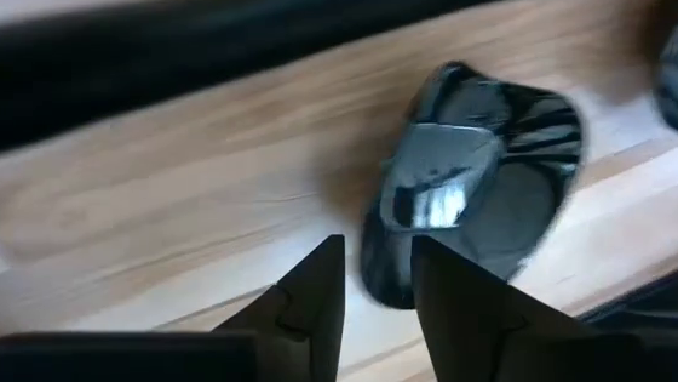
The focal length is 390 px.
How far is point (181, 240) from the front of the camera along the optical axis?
12.0cm

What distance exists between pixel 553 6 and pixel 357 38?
6.7 cm

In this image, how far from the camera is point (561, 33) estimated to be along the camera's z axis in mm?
130

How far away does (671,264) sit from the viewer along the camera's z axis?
0.251 metres

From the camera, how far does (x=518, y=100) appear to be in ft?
0.349

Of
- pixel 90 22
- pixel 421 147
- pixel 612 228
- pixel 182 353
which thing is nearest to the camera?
pixel 182 353

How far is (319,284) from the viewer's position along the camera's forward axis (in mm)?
75

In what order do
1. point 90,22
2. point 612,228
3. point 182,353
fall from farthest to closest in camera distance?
point 612,228 > point 90,22 > point 182,353

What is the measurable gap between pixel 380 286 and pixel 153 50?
0.299ft

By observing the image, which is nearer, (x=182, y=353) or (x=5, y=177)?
(x=182, y=353)

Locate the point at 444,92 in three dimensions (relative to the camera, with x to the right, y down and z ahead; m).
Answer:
(0.027, -0.025, 0.101)

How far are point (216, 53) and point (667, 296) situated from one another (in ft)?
0.980

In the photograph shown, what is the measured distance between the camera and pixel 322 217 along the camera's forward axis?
5.30 inches

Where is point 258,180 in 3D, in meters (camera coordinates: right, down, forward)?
(-0.024, -0.003, 0.119)

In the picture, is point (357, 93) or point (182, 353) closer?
point (182, 353)

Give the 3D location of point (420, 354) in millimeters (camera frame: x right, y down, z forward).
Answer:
(43, 86, 205)

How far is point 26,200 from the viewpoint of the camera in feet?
0.322

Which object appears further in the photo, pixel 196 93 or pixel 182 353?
pixel 196 93

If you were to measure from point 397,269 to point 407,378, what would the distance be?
124 millimetres

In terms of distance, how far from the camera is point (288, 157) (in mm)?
119

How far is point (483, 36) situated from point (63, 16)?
0.109m

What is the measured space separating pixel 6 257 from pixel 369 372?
16.1 centimetres

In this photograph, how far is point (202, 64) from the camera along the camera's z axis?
9.3 cm
